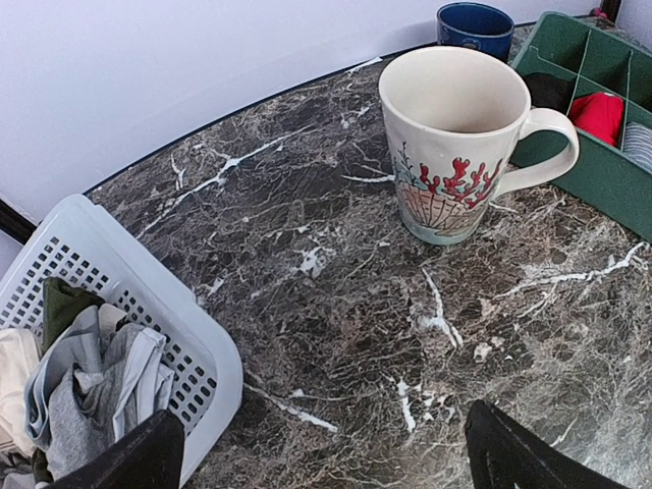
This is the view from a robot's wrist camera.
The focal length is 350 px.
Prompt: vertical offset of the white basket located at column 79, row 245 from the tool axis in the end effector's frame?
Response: Down: 2.8 centimetres

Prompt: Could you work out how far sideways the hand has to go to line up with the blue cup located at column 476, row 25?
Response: Right: 18.8 centimetres

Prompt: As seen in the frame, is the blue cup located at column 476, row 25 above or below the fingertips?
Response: Above

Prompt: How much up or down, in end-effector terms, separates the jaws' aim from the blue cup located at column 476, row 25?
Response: Up: 19.5 centimetres

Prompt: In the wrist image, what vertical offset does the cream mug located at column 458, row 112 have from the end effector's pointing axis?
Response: Up: 8.3 centimetres

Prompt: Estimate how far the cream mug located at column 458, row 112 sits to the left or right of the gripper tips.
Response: Right: 10.0 centimetres

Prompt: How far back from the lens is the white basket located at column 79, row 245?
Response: 28.5 centimetres

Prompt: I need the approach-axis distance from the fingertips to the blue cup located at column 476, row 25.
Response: 35.4 centimetres

